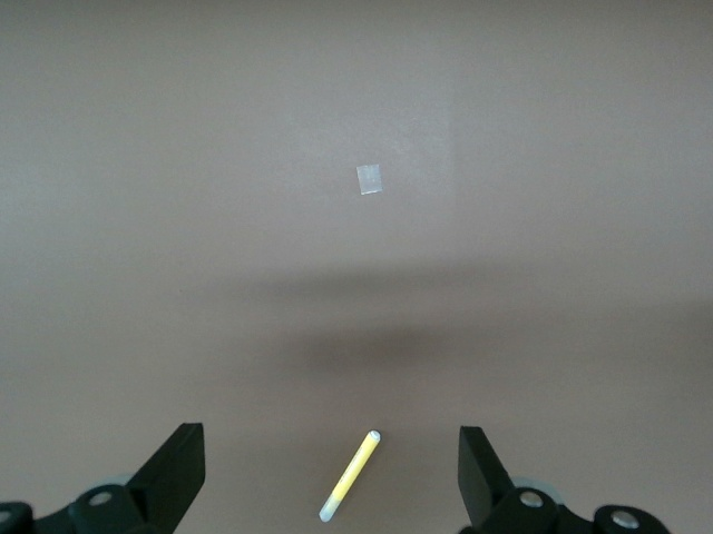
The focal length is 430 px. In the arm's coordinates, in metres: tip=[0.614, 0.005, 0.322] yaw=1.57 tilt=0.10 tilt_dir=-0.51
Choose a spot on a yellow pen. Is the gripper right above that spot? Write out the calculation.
Yellow pen: pixel (372, 438)
Going straight down, the gripper lands at: (365, 275)
Error right in the image ≈ 0.005 m
Error up in the image ≈ -0.195 m
Image right, in the arm's axes = (cos(yaw), sin(yaw)) = (cos(1.57), sin(1.57)) = (0.001, 1.000)
Image up, in the arm's axes = (-sin(yaw), cos(yaw)) = (-1.000, 0.001)
Move = error right × image right + error up × image up = 0.005 × (0.001, 1.000) + (-0.195) × (-1.000, 0.001) = (0.195, 0.005) m
New position = tip + move = (0.614, 0.005) + (0.195, 0.005) = (0.809, 0.010) m
Length of the move = √(0.195² + 0.005²) = 0.195 m
Lined up (within 0.02 m)? 0.195 ≥ 0.02, so no
